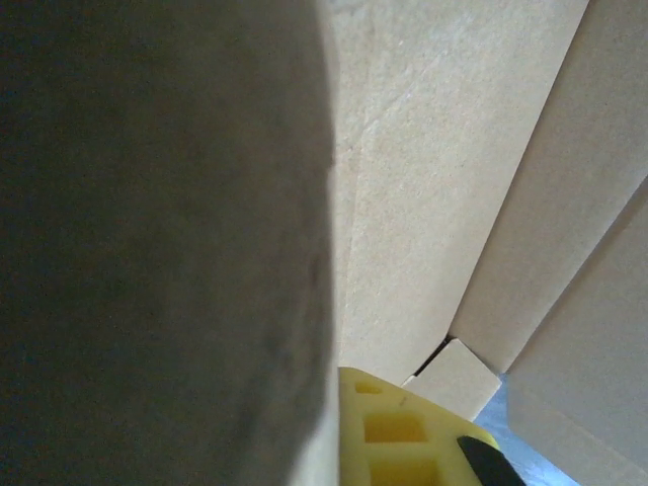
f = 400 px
[INFO] the spot at pixel [471, 463] depth: 56 mm
[INFO] the spot at pixel [420, 414] z-depth: 70 mm
[INFO] real distance the spot at pixel [344, 412] to the spot at pixel [500, 470]: 27 mm
[INFO] camera-to-spot at pixel [466, 461] distance: 56 mm
[INFO] far object the spot at pixel [375, 394] vs the spot at pixel [500, 470]: the spot at pixel [375, 394]
[INFO] distance camera to the spot at pixel [344, 412]: 71 mm
